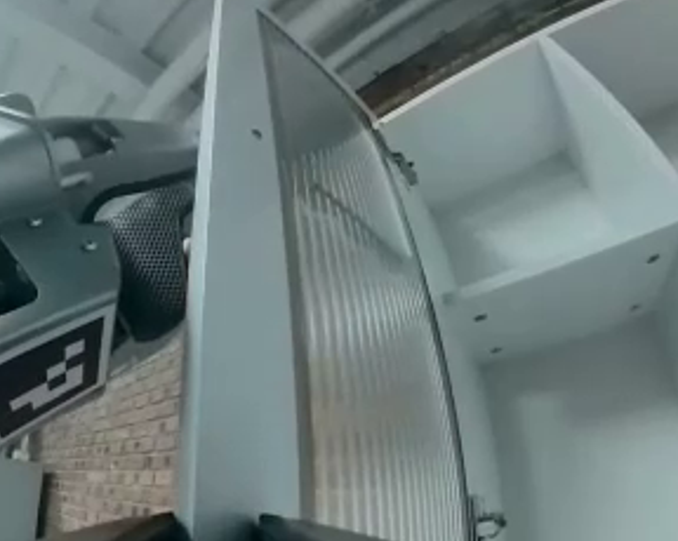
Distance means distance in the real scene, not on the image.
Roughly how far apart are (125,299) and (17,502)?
6.868 ft

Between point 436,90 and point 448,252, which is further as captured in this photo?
point 448,252

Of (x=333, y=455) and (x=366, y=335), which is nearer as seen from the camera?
(x=333, y=455)

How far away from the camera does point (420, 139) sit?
1.978 feet

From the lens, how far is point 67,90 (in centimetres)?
121.4

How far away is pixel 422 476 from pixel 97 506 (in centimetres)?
150.7

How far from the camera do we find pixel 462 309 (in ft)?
1.31

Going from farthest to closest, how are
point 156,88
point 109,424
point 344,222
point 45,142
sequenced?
point 109,424, point 156,88, point 344,222, point 45,142

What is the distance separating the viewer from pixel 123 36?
1157 millimetres

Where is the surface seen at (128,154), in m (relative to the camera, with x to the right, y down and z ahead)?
(-0.092, -0.058, 0.146)

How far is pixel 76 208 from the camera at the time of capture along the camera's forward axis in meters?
0.12

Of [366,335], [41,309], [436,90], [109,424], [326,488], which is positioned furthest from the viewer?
[109,424]

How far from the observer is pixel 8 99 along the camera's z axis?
10.4 centimetres

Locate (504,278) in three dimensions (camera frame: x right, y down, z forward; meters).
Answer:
(0.164, 0.004, 0.365)

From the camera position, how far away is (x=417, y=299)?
1.014ft

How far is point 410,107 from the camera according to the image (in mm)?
552

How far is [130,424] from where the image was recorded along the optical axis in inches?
43.46

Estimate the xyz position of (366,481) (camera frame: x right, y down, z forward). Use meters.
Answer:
(0.018, 0.096, 0.152)

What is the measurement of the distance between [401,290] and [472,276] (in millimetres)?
409

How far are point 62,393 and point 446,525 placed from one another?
0.24m

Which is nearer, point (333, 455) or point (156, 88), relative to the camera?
point (333, 455)

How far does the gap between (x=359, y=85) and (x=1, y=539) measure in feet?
8.46

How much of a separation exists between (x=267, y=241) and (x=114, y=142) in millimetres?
85
